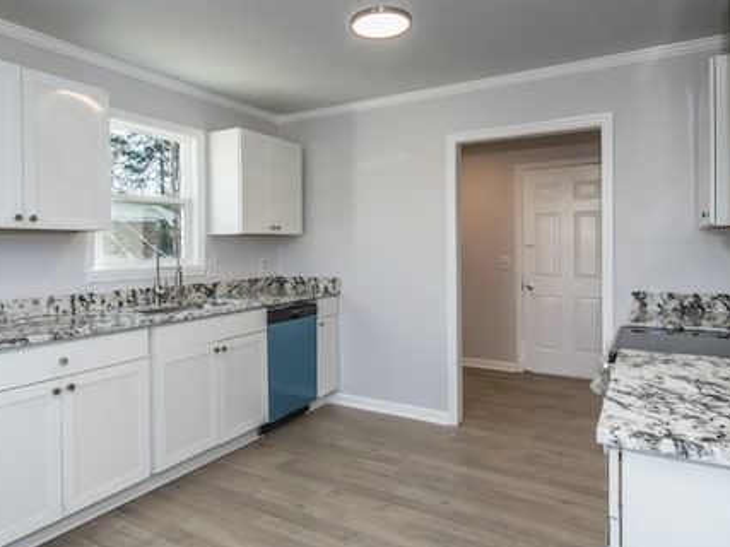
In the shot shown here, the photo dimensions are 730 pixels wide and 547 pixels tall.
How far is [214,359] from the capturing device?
306cm

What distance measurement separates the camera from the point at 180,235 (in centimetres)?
363

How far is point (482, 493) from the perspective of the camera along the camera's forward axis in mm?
2806

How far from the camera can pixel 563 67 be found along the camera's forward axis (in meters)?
3.31

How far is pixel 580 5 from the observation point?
247 centimetres

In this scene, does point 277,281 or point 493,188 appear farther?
point 493,188

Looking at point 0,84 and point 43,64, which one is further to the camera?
point 43,64

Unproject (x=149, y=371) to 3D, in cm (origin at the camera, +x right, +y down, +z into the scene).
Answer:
(-113, 51, 265)

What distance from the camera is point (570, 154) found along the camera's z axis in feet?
16.7

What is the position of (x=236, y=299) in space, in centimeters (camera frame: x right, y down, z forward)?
(-92, 18, 361)

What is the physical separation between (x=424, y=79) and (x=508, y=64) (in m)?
0.58

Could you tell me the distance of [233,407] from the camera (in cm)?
321

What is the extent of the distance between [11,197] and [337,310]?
2.51 m

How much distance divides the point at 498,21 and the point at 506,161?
291 cm

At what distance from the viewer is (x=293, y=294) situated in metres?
4.27

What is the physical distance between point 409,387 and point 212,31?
282 centimetres

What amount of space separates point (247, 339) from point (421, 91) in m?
2.22

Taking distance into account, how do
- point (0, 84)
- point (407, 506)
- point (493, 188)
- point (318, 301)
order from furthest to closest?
point (493, 188) > point (318, 301) > point (407, 506) > point (0, 84)

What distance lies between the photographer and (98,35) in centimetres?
266

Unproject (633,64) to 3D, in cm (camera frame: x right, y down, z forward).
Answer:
(166, -131, 315)

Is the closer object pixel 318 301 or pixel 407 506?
pixel 407 506

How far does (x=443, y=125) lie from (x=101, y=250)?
2.52 meters

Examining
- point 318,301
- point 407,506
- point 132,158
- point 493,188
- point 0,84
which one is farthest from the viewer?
point 493,188
